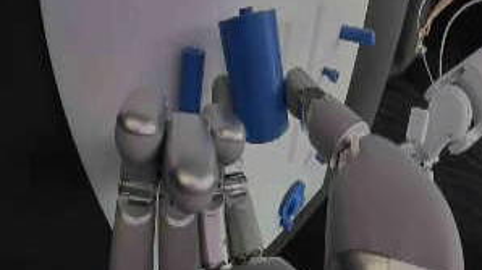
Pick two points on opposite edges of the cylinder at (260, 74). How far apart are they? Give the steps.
True span ≈ 2.8 cm
Opposite edges: (230, 79), (281, 72)
Span in the image = √((281 - 230)² + (79 - 72)²) = 51 px
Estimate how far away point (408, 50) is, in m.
1.242
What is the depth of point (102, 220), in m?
0.129
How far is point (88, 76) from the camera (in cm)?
9.1
